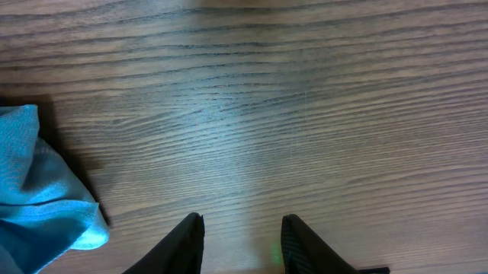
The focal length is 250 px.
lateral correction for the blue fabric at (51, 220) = Left
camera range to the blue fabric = 0.181 meters
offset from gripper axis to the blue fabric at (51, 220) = Left: 0.141 meters, down: 0.061 meters
